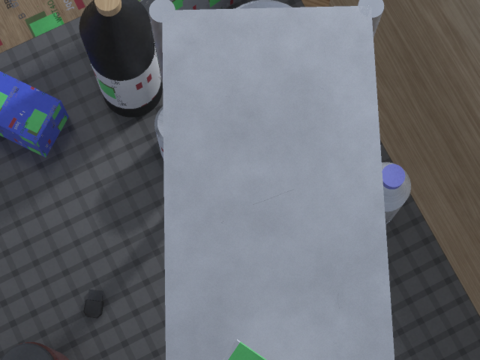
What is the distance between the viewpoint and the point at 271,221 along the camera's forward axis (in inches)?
29.65

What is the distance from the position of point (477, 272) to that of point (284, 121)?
47.28 inches

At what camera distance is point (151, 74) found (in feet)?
4.37

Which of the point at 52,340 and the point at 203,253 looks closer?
the point at 203,253

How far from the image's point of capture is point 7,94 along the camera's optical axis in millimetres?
1373

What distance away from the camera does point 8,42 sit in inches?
94.55

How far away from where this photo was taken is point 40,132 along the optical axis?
136.0 cm

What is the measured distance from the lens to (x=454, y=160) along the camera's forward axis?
5.603 ft

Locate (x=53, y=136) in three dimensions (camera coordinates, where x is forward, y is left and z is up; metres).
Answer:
(1.416, 0.265, 0.061)

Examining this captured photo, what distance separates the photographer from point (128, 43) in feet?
3.95

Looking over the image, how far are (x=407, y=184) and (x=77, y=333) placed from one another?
1.611 ft

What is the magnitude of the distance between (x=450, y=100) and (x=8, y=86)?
694mm

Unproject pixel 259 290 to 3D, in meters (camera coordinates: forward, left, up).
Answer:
(0.740, -0.015, -0.082)

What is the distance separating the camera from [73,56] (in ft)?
4.80

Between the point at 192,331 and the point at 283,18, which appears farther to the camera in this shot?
the point at 283,18

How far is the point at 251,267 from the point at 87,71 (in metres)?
0.79

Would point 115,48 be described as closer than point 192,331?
No

